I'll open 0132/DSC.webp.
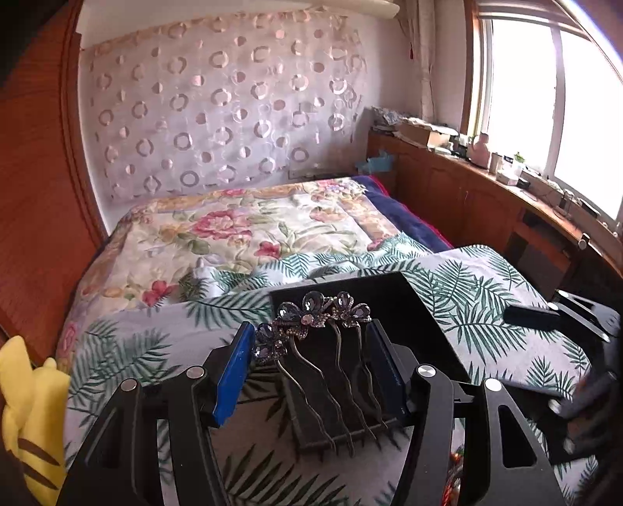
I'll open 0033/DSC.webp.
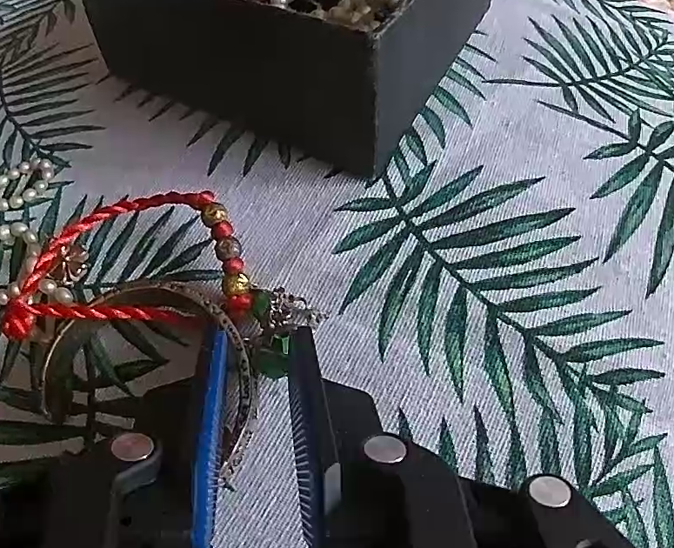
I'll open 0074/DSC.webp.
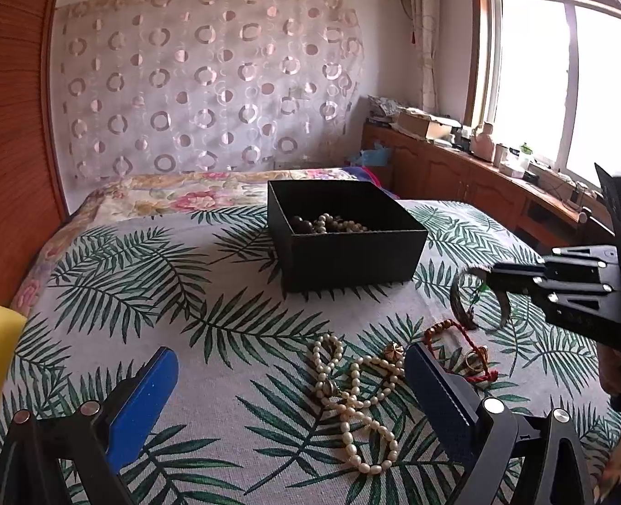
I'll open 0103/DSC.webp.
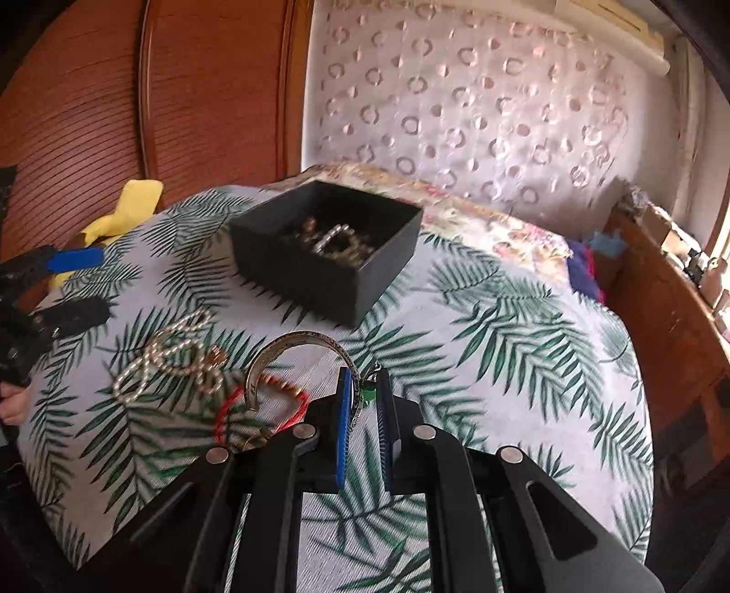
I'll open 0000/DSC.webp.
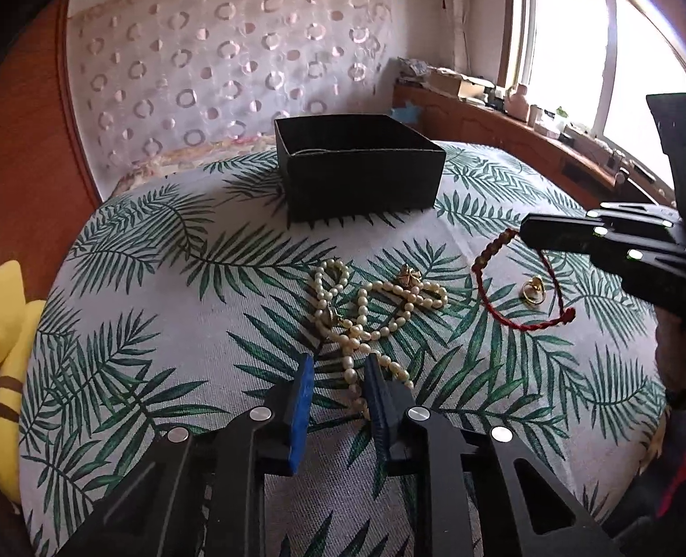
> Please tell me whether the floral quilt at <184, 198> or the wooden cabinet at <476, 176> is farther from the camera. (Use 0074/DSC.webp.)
the wooden cabinet
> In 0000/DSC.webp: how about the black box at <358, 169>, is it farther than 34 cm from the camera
no
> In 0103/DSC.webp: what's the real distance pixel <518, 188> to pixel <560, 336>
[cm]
about 188.9 cm
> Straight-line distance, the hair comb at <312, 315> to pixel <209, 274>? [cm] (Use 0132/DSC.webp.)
about 53.7 cm
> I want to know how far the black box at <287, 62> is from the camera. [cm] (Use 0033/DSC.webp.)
about 14.4 cm
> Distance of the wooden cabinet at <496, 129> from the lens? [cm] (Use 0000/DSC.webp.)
about 118.1 cm
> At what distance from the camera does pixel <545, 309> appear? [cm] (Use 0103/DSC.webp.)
about 24.9 cm
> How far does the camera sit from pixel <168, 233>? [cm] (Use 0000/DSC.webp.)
about 20.2 cm
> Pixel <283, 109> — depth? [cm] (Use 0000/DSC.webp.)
about 172.4 cm
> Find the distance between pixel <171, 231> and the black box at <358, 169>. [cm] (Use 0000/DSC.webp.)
about 16.6 cm
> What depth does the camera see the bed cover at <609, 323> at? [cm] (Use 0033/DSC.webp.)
about 14.3 cm
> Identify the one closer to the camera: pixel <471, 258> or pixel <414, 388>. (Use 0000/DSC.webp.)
pixel <414, 388>
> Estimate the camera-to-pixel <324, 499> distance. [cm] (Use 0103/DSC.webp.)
about 12.0 cm
